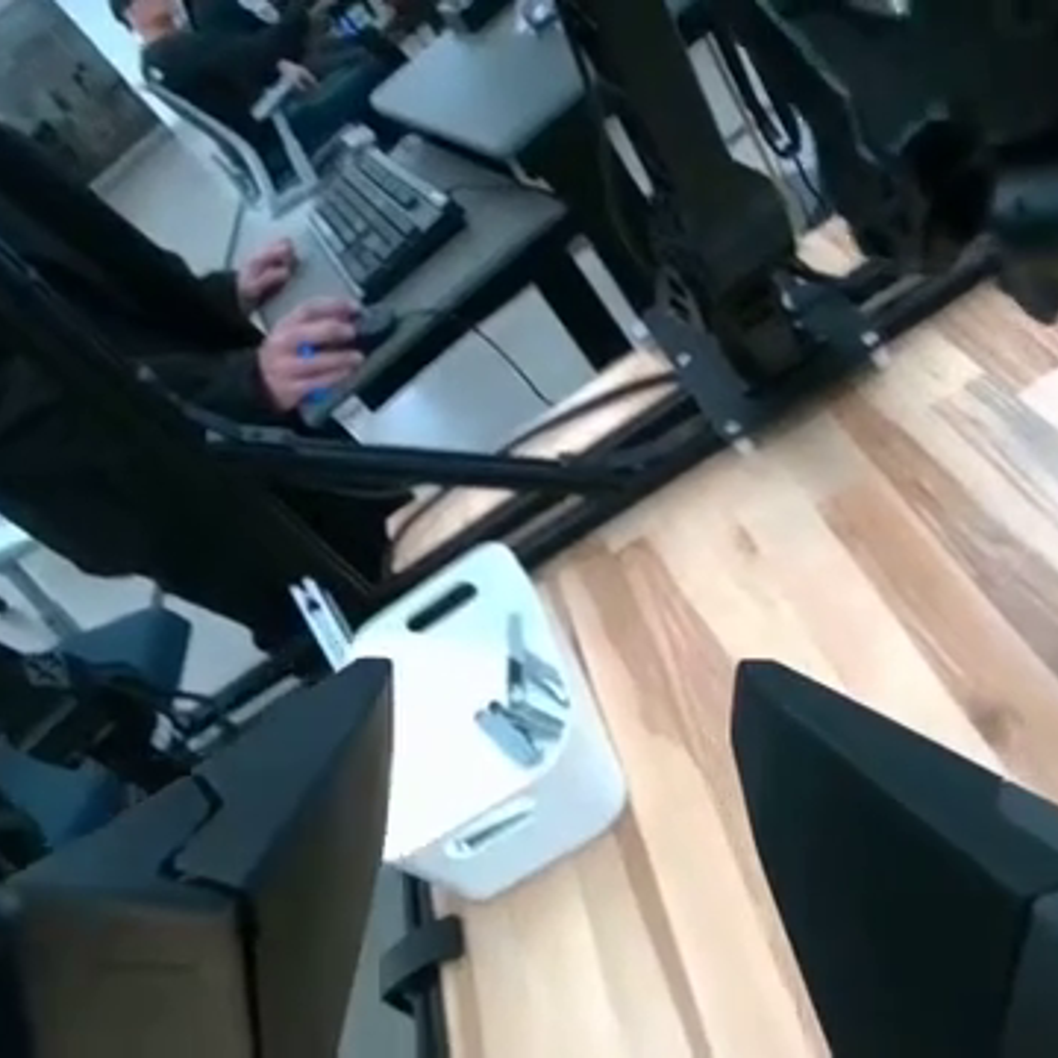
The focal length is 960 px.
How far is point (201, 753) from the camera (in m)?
0.82
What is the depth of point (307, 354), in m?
1.01
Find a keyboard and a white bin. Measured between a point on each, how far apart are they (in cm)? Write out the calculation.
Keyboard: pixel (386, 218), depth ≈ 117.6 cm
White bin: pixel (548, 809), depth ≈ 52.0 cm
Gap across the image ≈ 56.0 cm
Depth gap = 117.6 - 52.0 = 65.6 cm
Distance = sqrt(gap across the image^2 + depth gap^2) = sqrt(56.0^2 + 65.6^2) = 86.3 cm
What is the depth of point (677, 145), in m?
0.55
